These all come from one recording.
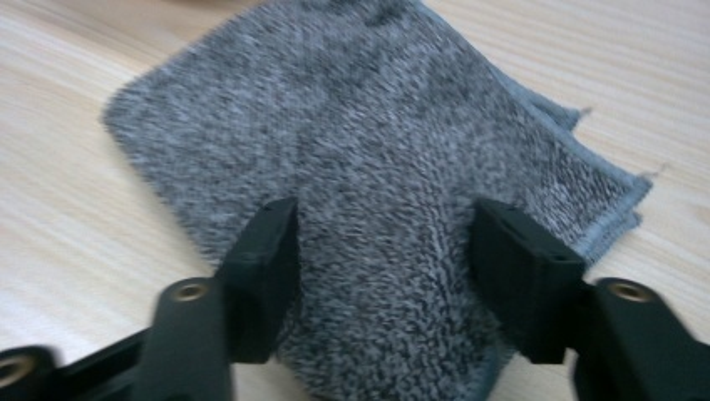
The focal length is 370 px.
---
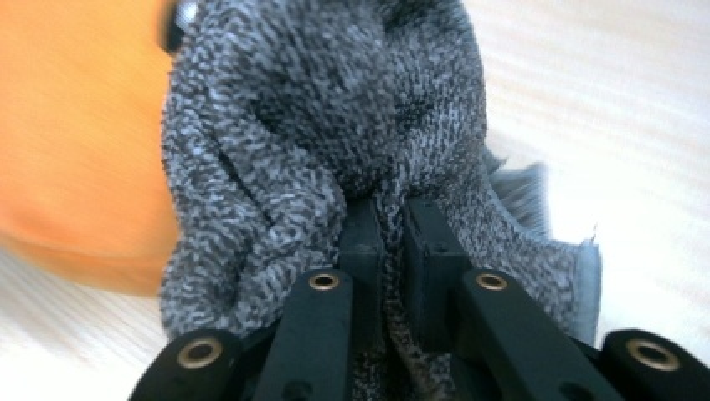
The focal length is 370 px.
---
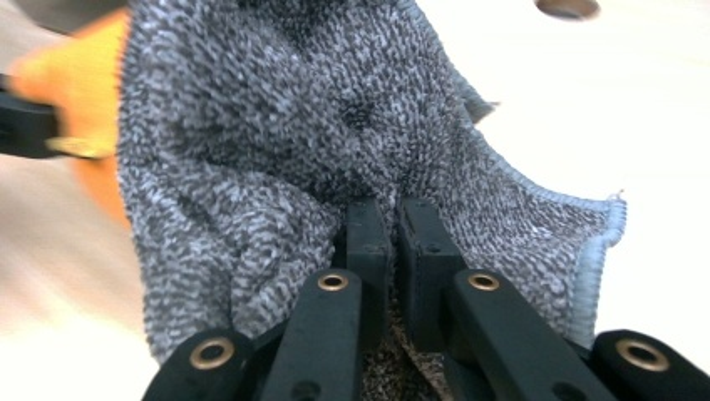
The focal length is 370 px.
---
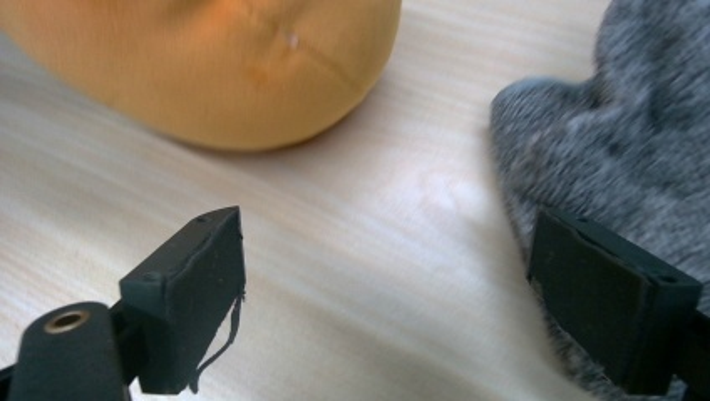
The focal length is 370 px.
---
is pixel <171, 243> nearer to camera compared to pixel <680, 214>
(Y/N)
Y
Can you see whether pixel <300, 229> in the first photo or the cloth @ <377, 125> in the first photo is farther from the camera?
the cloth @ <377, 125> in the first photo
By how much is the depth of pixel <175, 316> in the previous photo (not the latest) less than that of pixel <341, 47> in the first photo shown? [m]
0.069 metres
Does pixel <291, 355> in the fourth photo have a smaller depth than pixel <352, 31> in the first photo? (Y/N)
Y
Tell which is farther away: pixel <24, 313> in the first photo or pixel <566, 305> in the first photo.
pixel <24, 313> in the first photo
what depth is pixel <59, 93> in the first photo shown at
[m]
around 0.153 metres
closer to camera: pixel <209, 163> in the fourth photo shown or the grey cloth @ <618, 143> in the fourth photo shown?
the grey cloth @ <618, 143> in the fourth photo shown
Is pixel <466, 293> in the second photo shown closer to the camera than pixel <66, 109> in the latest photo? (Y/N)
Y
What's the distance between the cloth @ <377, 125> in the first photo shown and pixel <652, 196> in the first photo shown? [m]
around 0.118 metres
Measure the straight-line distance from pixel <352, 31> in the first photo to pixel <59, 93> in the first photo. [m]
around 0.128 metres
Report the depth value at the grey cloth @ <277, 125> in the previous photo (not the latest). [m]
around 0.090 metres
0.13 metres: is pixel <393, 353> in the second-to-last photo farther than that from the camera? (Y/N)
N
